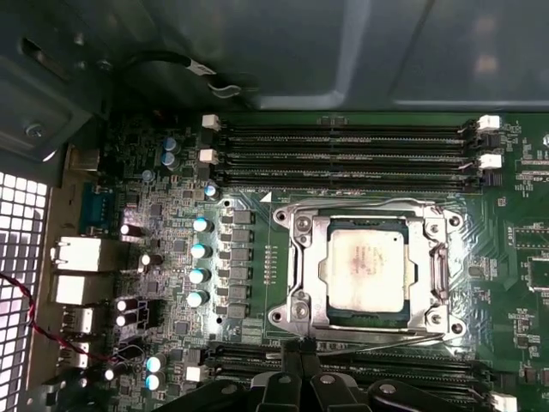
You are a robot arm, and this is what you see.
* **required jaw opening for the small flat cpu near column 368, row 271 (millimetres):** 44
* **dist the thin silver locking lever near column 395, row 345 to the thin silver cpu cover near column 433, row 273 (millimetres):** 43
